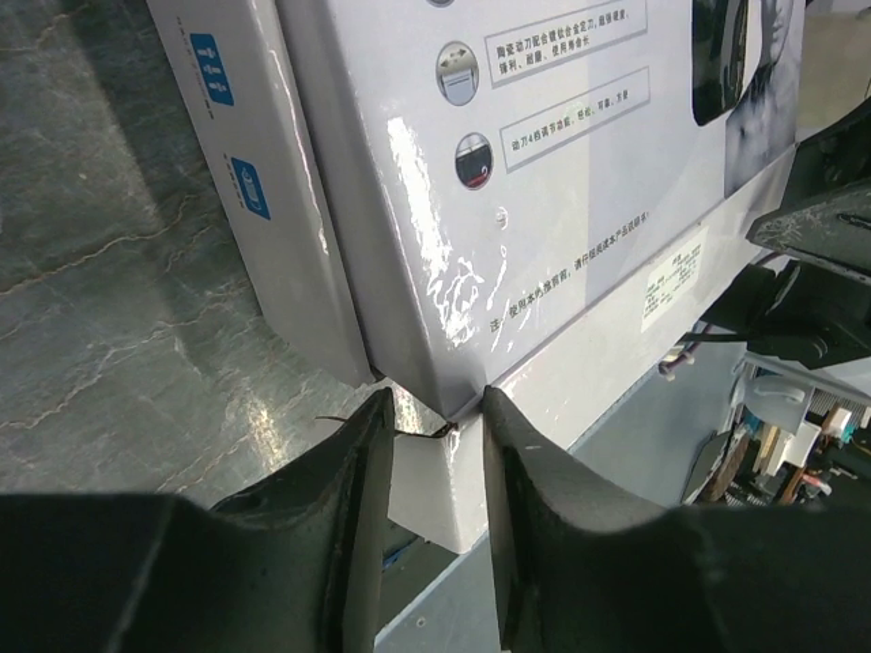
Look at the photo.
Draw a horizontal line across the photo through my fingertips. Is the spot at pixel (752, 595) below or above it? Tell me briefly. In the photo, the spot at pixel (752, 595) is below the fingertips.
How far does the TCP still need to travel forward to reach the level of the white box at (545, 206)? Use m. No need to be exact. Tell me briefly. 0.04 m or so.
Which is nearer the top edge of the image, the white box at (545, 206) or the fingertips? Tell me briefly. The white box at (545, 206) is nearer the top of the image than the fingertips.
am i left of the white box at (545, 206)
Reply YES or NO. YES.
